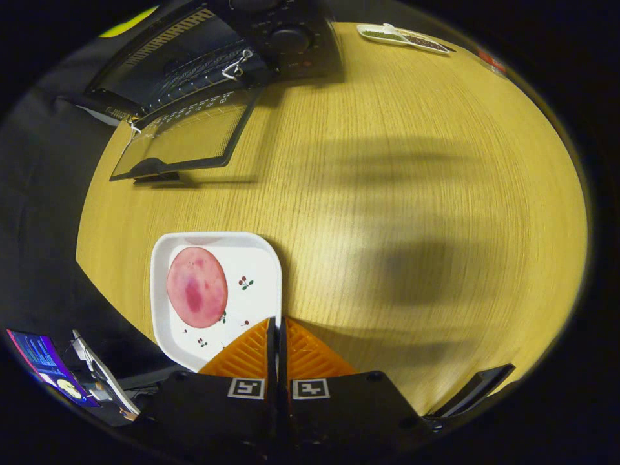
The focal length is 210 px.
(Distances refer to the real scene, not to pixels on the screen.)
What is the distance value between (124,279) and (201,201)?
207mm

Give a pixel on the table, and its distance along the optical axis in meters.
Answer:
(413, 194), 0.130 meters

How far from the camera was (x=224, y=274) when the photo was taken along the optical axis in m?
0.155

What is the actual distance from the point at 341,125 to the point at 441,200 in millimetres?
104

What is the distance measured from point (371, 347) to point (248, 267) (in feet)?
0.377

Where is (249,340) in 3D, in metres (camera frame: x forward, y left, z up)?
(0.104, 0.034, -0.074)

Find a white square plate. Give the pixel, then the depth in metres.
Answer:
[258, 270], 0.149 metres

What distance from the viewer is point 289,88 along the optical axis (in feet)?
0.577

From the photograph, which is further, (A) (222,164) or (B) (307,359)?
(A) (222,164)

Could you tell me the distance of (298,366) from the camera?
0.266ft

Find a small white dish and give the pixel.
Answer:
[403,36]

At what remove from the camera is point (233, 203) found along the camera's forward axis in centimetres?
16.7

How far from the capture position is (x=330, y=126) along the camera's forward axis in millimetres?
155

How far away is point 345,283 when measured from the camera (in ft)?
0.436

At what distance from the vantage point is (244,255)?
0.504ft

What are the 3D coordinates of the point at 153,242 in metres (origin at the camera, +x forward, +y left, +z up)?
(0.192, 0.181, -0.013)

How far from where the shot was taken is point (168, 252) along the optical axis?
0.553ft

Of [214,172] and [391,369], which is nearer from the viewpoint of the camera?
[391,369]

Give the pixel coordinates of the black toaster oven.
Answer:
(225, 52)

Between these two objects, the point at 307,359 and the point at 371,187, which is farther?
the point at 371,187

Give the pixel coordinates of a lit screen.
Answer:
(48, 365)

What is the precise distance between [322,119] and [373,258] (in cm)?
13.9
